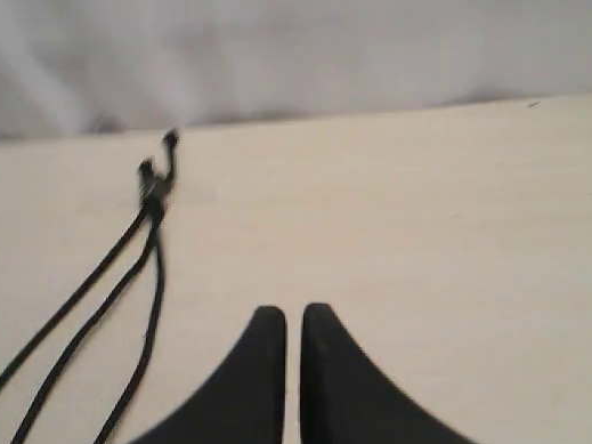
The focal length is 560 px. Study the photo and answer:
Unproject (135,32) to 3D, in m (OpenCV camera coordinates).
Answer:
(-0.166, -0.195, 0.574)

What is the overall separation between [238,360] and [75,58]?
59.5 centimetres

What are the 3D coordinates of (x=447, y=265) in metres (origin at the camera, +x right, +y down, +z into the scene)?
(0.121, 0.035, 0.457)

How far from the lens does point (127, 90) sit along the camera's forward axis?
0.627 meters

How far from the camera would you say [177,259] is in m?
0.499

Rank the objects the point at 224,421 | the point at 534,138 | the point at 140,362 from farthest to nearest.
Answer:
the point at 534,138, the point at 140,362, the point at 224,421

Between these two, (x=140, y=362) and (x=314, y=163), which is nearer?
(x=140, y=362)

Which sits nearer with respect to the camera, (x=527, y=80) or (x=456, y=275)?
(x=456, y=275)

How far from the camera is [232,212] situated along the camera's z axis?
1.754 ft

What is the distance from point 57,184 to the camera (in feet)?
1.987

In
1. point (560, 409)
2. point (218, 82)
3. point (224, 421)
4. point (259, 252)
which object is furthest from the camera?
point (218, 82)

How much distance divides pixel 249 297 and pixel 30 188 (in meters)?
0.307

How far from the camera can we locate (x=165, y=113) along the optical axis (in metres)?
0.645

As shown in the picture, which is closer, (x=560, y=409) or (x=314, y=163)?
(x=560, y=409)

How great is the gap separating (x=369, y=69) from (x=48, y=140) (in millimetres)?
389

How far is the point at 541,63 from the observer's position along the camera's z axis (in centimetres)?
57.4

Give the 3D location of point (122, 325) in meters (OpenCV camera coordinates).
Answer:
(-0.140, 0.084, 0.453)

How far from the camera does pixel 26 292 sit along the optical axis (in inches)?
19.39

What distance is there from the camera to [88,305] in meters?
0.472

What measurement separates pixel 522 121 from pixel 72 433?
1.616 feet

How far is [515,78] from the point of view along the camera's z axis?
587 millimetres

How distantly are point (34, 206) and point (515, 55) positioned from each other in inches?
20.18

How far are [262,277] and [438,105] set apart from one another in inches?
11.34
